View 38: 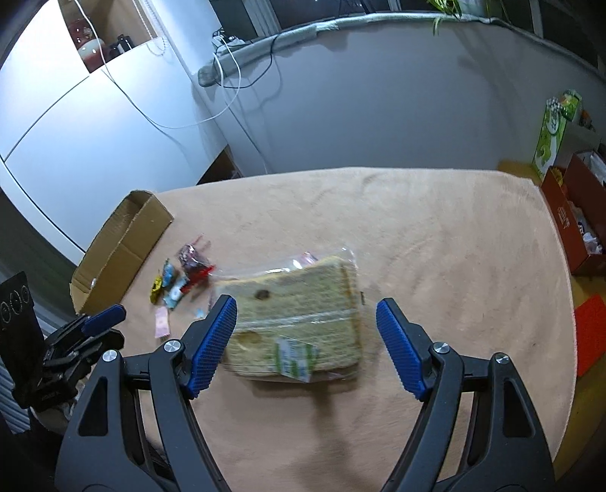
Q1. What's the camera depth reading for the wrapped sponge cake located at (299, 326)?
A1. 0.152 m

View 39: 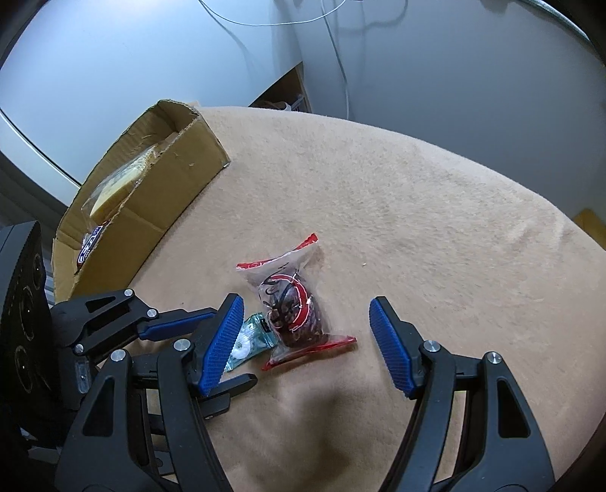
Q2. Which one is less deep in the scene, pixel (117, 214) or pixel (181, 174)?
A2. pixel (117, 214)

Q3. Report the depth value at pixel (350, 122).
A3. 0.203 m

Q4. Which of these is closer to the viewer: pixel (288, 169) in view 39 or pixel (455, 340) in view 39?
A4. pixel (455, 340) in view 39

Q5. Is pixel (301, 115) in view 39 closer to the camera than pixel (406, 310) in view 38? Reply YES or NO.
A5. NO

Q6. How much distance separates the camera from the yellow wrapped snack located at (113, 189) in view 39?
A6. 0.184 m

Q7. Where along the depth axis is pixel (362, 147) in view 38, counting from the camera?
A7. 0.680 m

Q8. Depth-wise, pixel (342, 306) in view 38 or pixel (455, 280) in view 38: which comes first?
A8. pixel (342, 306) in view 38

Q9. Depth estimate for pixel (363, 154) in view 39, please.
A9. 0.182 m

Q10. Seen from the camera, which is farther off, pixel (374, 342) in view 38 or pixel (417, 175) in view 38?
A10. pixel (417, 175) in view 38

